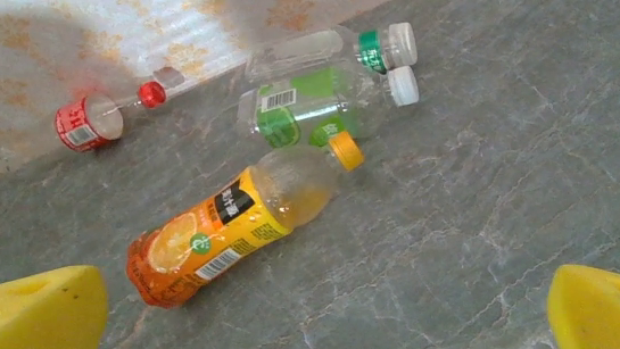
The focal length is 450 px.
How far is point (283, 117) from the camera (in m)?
0.381
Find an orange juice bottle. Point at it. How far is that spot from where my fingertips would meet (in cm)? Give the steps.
Where the fingertips would meet: at (327, 286), depth ~ 9.3 cm
Orange juice bottle: at (279, 193), depth ~ 33.4 cm
Forward = object depth - fingertip depth = 33.4 - 9.3 = 24.1 cm
Right of the fingertips ~ -3.5 cm
Down from the fingertips ~ 2.1 cm
Total distance = sqrt(forward**2 + right**2 + down**2) = sqrt(24.1**2 + (-3.5)**2 + 2.1**2) = 24.4 cm
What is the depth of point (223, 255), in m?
0.341
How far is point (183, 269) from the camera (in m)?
0.338
